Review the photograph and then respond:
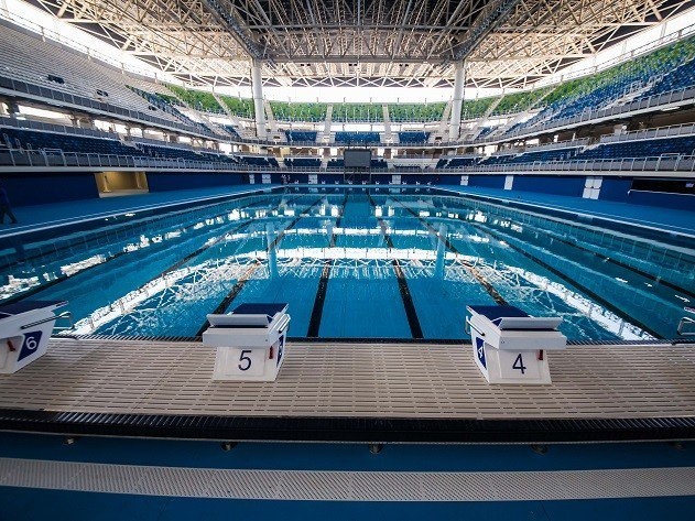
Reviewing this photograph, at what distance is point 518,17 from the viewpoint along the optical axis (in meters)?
21.2

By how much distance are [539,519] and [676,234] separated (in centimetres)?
1144

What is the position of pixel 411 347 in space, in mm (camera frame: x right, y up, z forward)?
(639, -855, 2843)

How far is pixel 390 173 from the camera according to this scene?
105 feet

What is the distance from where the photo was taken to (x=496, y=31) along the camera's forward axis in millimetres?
21590

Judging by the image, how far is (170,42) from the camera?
24893 millimetres

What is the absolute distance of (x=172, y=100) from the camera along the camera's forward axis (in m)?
31.3

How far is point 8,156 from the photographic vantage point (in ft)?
35.8

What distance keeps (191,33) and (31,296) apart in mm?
27228

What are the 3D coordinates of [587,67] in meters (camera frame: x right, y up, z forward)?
(24.44, 19.55, 28.78)

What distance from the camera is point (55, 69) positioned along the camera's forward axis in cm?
1861

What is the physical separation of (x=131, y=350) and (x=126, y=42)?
35107 millimetres

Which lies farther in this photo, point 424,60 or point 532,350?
point 424,60

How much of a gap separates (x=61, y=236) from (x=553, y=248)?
13753 millimetres

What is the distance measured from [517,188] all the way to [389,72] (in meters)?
21.3

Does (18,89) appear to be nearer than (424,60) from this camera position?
Yes

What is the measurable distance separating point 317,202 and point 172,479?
16223mm

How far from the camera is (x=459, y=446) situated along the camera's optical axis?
2027mm

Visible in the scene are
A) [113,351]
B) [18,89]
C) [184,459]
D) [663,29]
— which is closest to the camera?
[184,459]

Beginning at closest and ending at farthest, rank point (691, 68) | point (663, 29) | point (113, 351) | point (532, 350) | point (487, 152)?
point (532, 350) → point (113, 351) → point (691, 68) → point (663, 29) → point (487, 152)

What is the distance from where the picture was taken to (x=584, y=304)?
185 inches

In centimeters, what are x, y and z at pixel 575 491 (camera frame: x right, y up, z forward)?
(138, -139, 171)

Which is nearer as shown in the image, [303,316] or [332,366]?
[332,366]
